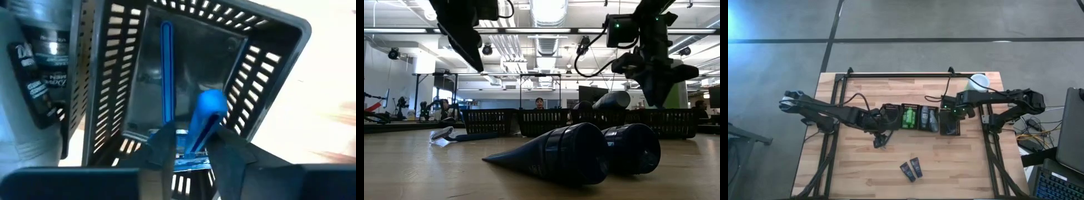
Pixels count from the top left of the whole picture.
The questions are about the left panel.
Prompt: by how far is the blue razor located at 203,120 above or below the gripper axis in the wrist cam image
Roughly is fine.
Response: up by 21 millimeters

